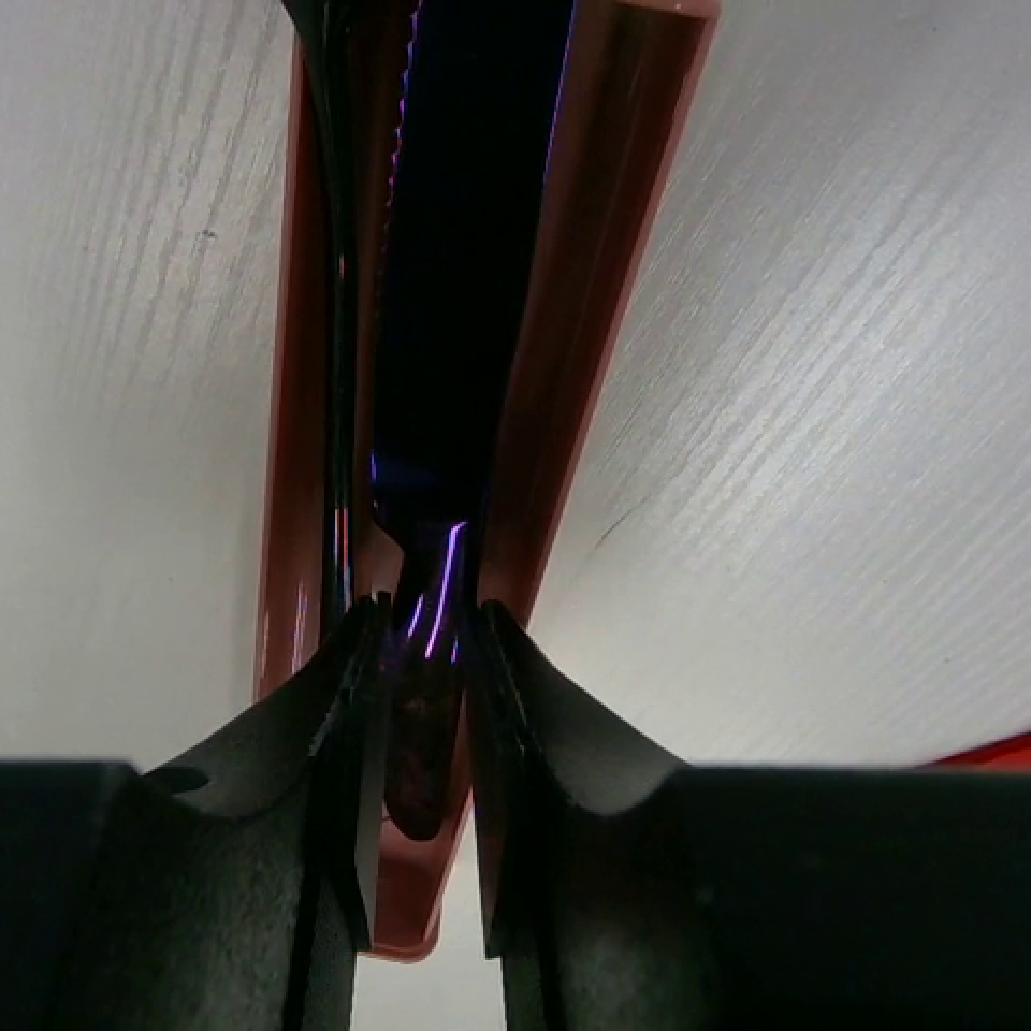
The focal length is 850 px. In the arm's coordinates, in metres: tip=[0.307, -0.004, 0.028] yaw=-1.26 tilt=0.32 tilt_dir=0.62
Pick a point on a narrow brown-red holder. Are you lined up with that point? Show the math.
Narrow brown-red holder: pixel (636, 59)
Where the gripper would land: (425, 621)
Gap right in the image ≈ 0.027 m
Gap up in the image ≈ 0.088 m
Image right, in the arm's axes = (cos(yaw), sin(yaw)) = (cos(-1.26), sin(-1.26)) = (0.306, -0.952)
Image up, in the arm's axes = (-sin(yaw), cos(yaw)) = (0.952, 0.306)
Move = gap right × image right + gap up × image up = 0.027 × (0.306, -0.952) + 0.088 × (0.952, 0.306) = (0.092, 0.001) m
Target = tip + move = (0.307, -0.004) + (0.092, 0.001) = (0.399, -0.003) m
Length of the move = √(0.092² + 0.001²) = 0.092 m
Lined up (within 0.02 m)? 0.092 ≥ 0.02, so no
